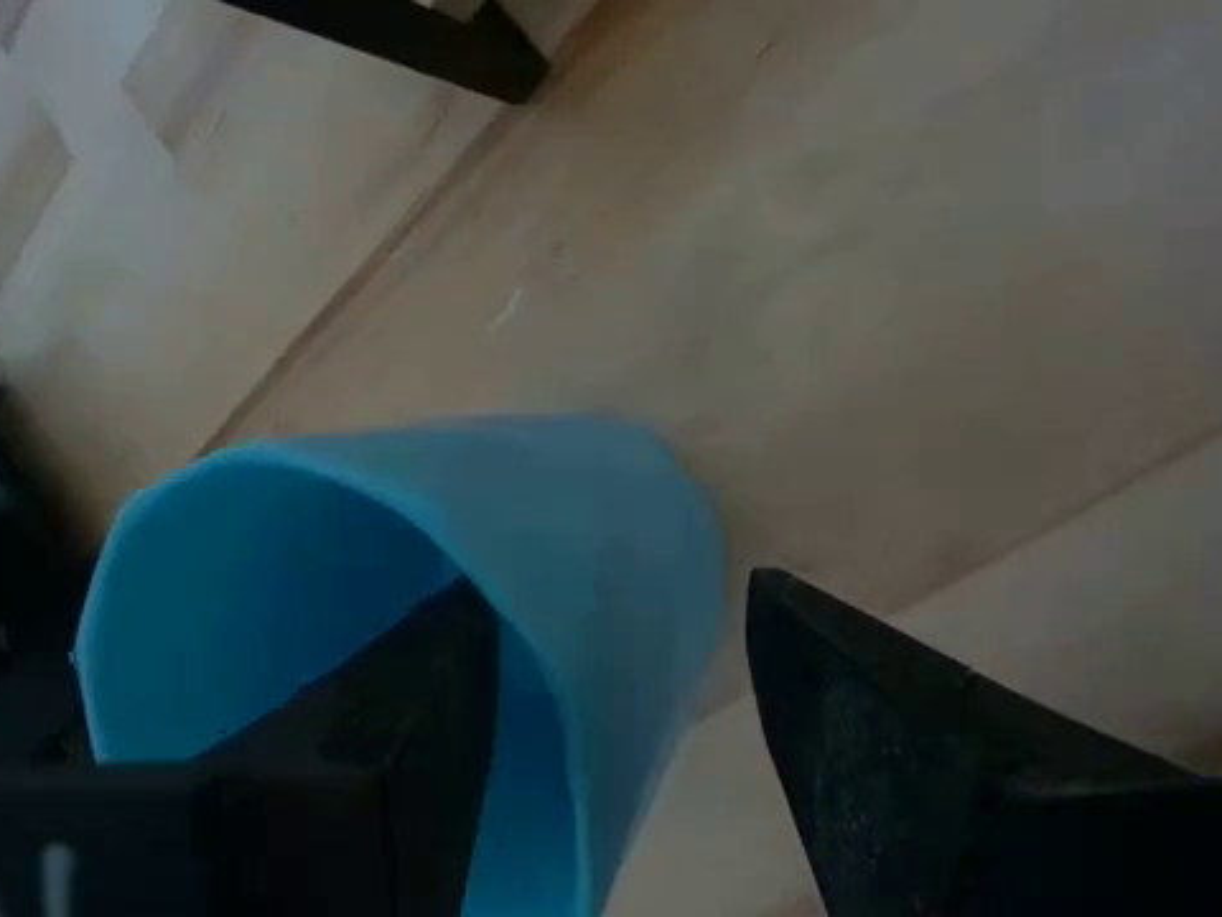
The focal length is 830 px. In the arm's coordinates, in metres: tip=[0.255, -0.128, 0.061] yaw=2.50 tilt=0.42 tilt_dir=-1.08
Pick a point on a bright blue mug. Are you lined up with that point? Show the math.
Bright blue mug: at (500, 587)
Where the gripper would land: (634, 611)
Offset right in the image ≈ -0.011 m
Offset up in the image ≈ 0.008 m
Image right, in the arm's axes = (cos(yaw), sin(yaw)) = (cos(2.50), sin(2.50)) = (-0.801, 0.598)
Image up, in the arm's axes = (-sin(yaw), cos(yaw)) = (-0.598, -0.801)
Move = offset right * image right + offset up * image up = -0.011 * (-0.801, 0.598) + 0.008 * (-0.598, -0.801) = (0.004, -0.013) m
New position = tip + move = (0.255, -0.128) + (0.004, -0.013) = (0.259, -0.141) m
Distance to move = sqrt(0.004^2 + (-0.013)^2) = 0.014 m
Lined up (within 0.02 m)? 0.014 < 0.02, so yes
